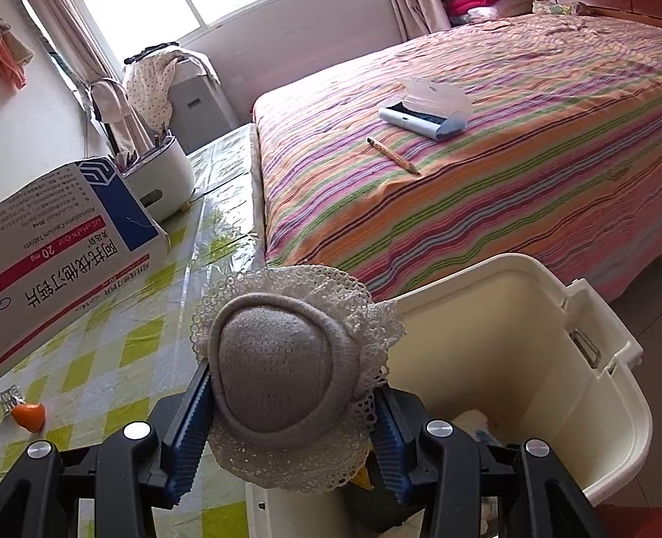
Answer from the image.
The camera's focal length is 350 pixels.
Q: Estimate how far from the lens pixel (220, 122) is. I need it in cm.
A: about 202.0 cm
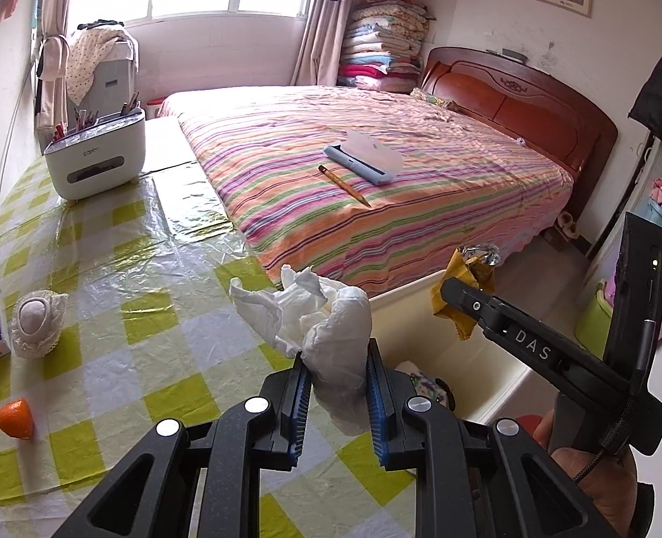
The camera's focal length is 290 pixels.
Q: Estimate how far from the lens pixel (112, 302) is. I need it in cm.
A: about 24.6 cm
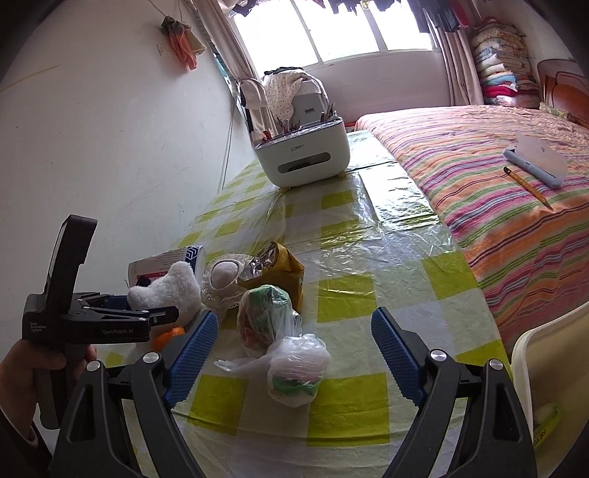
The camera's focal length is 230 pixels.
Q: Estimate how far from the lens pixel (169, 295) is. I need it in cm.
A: about 22.7 cm
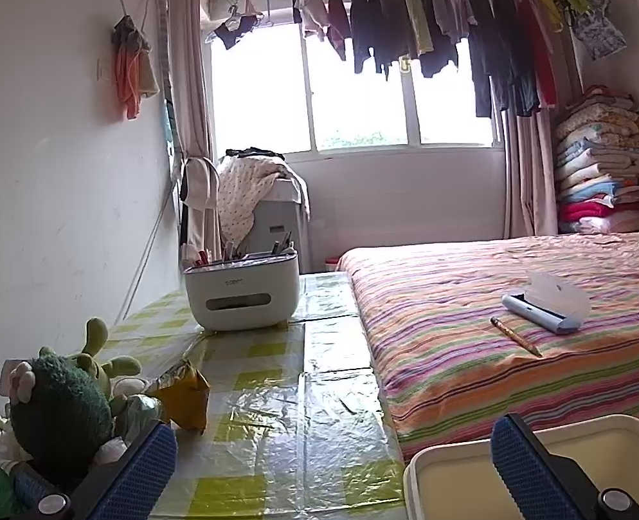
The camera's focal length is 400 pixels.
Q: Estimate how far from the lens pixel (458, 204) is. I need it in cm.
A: about 290.6 cm
